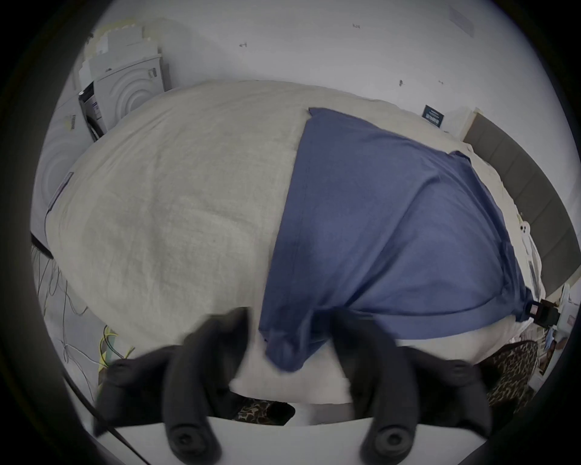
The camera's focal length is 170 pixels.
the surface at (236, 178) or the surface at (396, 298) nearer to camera the surface at (396, 298)
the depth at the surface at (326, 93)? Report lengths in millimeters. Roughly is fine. approx. 568 mm
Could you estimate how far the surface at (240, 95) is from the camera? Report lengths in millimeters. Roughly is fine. approx. 433 mm
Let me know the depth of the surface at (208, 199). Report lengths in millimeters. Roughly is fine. approx. 176 mm
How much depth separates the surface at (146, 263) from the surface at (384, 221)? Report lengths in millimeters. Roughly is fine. approx. 58 mm
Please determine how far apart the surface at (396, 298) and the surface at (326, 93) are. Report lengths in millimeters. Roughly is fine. approx. 793 mm
